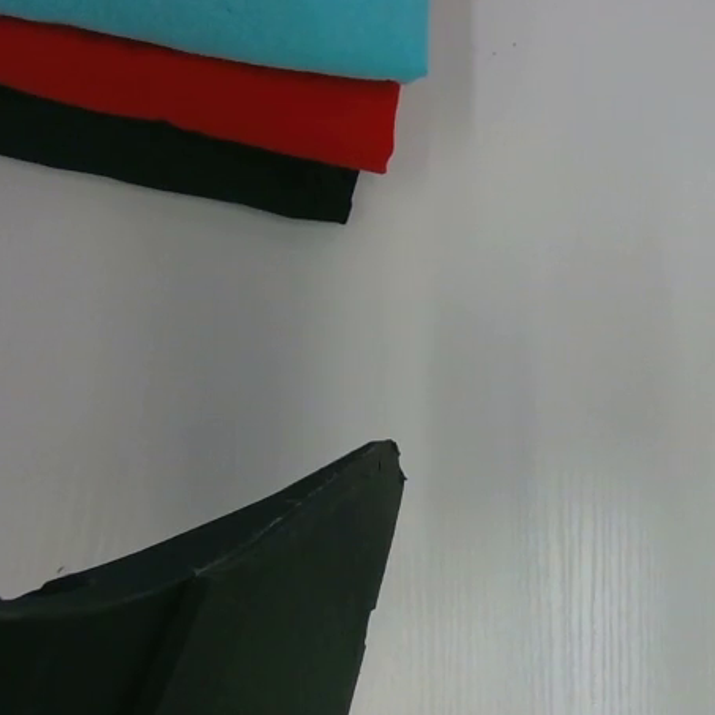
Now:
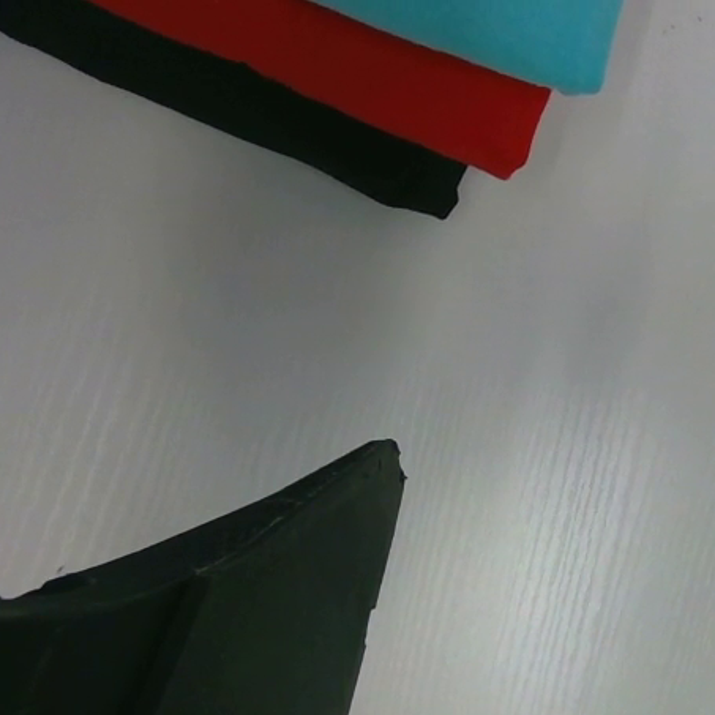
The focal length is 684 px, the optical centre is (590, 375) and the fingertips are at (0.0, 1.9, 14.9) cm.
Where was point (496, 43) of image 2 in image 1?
[333, 51]
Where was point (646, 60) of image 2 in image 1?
[479, 78]
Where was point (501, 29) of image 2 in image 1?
[333, 37]
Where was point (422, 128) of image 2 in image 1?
[305, 140]
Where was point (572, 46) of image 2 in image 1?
[399, 39]
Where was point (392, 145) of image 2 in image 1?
[287, 167]
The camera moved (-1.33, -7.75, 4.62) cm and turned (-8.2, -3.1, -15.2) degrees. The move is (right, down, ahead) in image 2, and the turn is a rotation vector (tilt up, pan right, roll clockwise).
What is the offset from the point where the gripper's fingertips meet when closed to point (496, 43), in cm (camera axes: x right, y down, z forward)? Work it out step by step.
In image 1: (333, 51)
Lens distortion: small
Without the rotation = (333, 51) rotated by (8.2, 3.1, 15.2) degrees = (467, -129)
Parallax in y = -129 - 43 = -172 px
Pixels from centre = -129 - 375 = -504 px
Depth = (focal length × move down - pixels from centre × move ahead) / parallax = (684 × (-7.75) - (-504) × 4.62) / (-172) = (-5301 - (-2328.48)) / (-172) = -2972.52 / (-172) = 17.3 cm
Right of the camera = (x - centre x) × depth / focal length = (496 - 590) × 17.3 / 684 = -2.4 cm
Down from the camera = (y - centre y) × depth / focal length = (43 - 375) × 17.3 / 684 = -8.4 cm
From the fingertips = (right, down, depth) - fingertips = (-2.4, -8.4, 17.3) - (0.0, 1.9, 14.9) = (-2.4, -10.3, 2.4) cm
Would closing now pinch that exact spot? no
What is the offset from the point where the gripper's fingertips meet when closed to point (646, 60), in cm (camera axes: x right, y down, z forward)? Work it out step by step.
In image 1: (479, 78)
Lens distortion: small
Without the rotation = (479, 78) rotated by (8.2, 3.1, 15.2) degrees = (610, -60)
Parallax in y = -60 - 60 = -120 px
Pixels from centre = -60 - 375 = -435 px
Depth = (focal length × move down - pixels from centre × move ahead) / parallax = (684 × (-7.75) - (-435) × 4.62) / (-120) = (-5301 - (-2009.7)) / (-120) = -3291.3 / (-120) = 27.4 cm
Right of the camera = (x - centre x) × depth / focal length = (646 - 590) × 27.4 / 684 = 2.2 cm
Down from the camera = (y - centre y) × depth / focal length = (60 - 375) × 27.4 / 684 = -12.6 cm
From the fingertips = (right, down, depth) - fingertips = (2.2, -12.6, 27.4) - (0.0, 1.9, 14.9) = (2.2, -14.5, 12.5) cm
Would closing now pinch that exact spot? no
